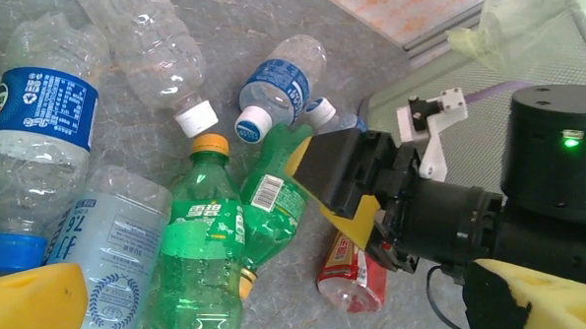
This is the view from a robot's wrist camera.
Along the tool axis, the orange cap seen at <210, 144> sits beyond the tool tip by 8.2 in.
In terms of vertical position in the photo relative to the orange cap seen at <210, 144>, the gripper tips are further down.
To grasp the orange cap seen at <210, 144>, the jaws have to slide left.
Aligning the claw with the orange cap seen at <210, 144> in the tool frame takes 2.0 in to the left and 2.7 in down.
